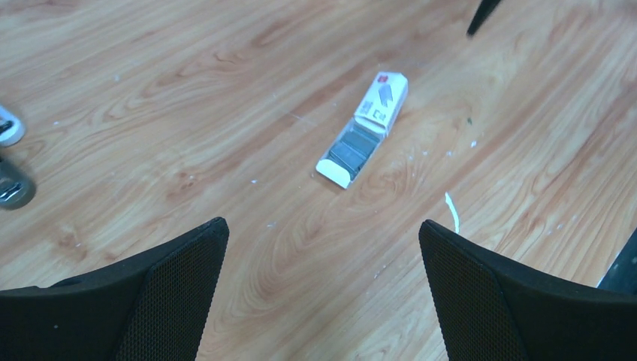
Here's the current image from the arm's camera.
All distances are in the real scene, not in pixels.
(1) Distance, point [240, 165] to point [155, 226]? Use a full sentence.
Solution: Measured point to point, point [240, 165] and point [155, 226] are 0.079 meters apart.
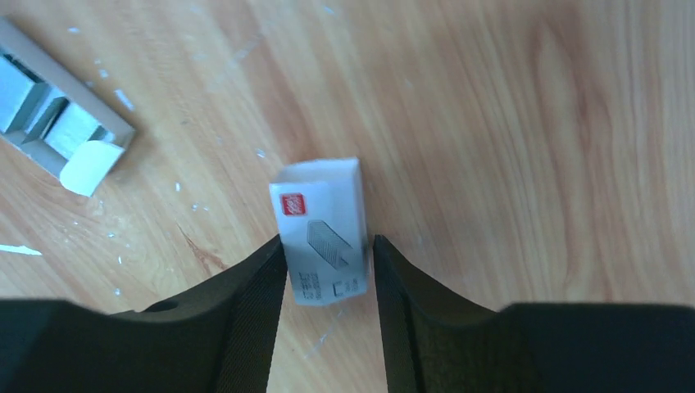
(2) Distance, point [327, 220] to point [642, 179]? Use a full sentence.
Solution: Measured point to point, point [327, 220] and point [642, 179] are 0.118 meters apart.
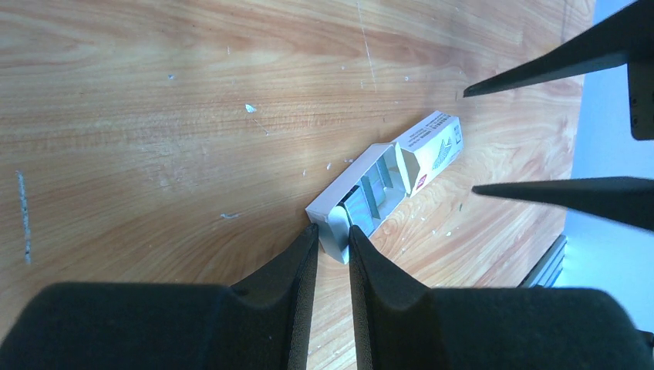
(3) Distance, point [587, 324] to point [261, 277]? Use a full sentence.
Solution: Measured point to point, point [587, 324] and point [261, 277] are 0.070 meters apart.
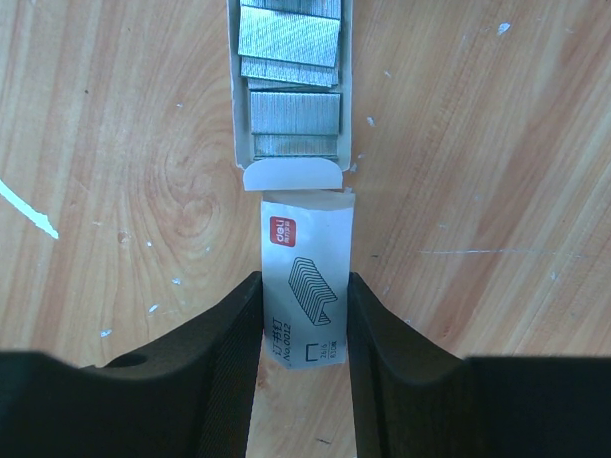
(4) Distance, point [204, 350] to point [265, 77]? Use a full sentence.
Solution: Measured point to point, point [204, 350] and point [265, 77] are 0.074 meters apart.
